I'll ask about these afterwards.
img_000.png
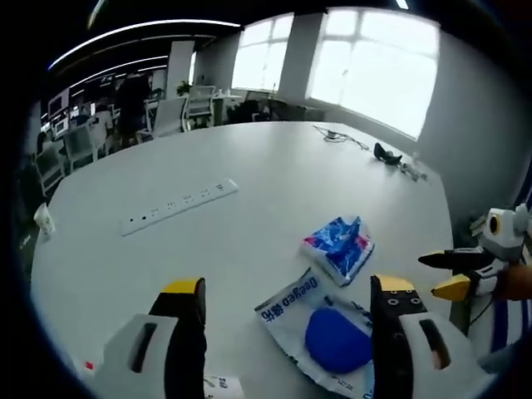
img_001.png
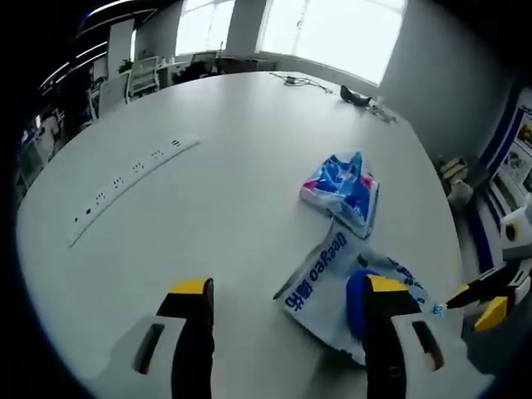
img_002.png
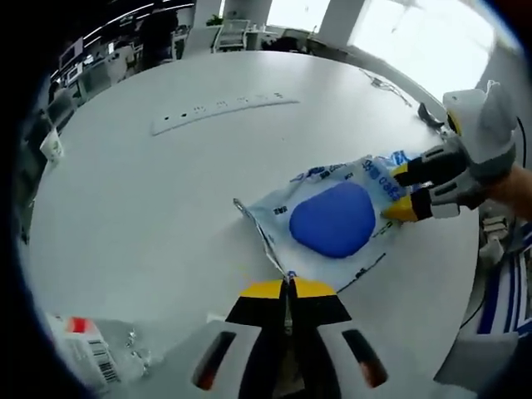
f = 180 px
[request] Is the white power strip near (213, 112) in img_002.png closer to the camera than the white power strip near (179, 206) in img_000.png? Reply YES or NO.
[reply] YES
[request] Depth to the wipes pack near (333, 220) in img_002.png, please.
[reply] 18 centimetres
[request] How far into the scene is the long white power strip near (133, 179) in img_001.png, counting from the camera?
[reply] 20 centimetres
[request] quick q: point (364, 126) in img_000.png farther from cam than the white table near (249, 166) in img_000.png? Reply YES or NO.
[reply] YES
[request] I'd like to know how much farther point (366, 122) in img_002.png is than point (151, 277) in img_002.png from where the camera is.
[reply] 23 centimetres
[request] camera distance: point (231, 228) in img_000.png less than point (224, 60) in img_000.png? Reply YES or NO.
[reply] YES
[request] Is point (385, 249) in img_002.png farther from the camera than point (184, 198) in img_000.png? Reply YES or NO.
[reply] NO
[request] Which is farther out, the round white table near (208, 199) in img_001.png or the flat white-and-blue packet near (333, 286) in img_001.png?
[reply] The round white table
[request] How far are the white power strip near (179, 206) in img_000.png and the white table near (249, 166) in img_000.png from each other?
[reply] 25 centimetres
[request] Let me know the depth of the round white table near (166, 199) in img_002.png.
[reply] 16 centimetres
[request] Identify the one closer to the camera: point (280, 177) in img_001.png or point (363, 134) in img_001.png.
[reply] Point (280, 177) in img_001.png
